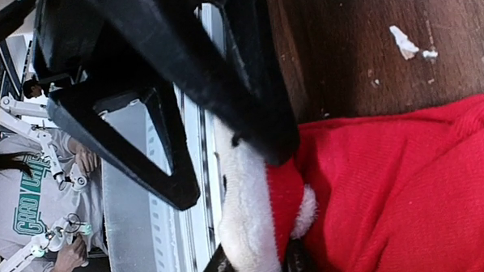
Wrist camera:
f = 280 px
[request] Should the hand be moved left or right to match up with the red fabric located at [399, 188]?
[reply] The side of the gripper that the red fabric located at [399, 188] is on is the right.
